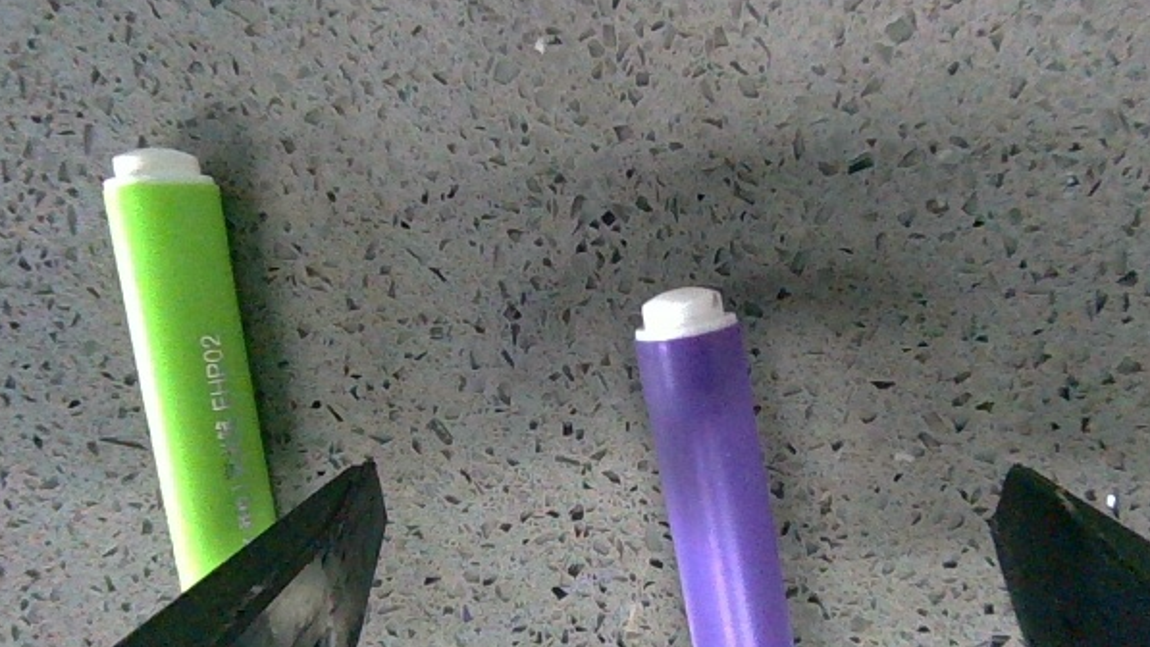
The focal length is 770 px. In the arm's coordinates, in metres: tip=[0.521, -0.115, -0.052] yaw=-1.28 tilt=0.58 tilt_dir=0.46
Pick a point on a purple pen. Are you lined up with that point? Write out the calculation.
Purple pen: at (719, 518)
Spot straight below the gripper: (680, 484)
Gap right in the picture ≈ 0.006 m
Gap up in the picture ≈ -0.005 m
Picture right, in the arm's axes = (cos(yaw), sin(yaw)) = (cos(-1.28), sin(-1.28)) = (0.287, -0.958)
Picture up, in the arm's axes = (-sin(yaw), cos(yaw)) = (0.958, 0.287)
Move = gap right × picture right + gap up × picture up = 0.006 × (0.287, -0.958) + (-0.005) × (0.958, 0.287) = (-0.003, -0.007) m
Goal = tip + move = (0.521, -0.115) + (-0.003, -0.007) = (0.518, -0.122) m
Length of the move = √((-0.003)² + (-0.007)²) = 0.008 m
Lined up (within 0.02 m)? 0.008 < 0.02, so yes
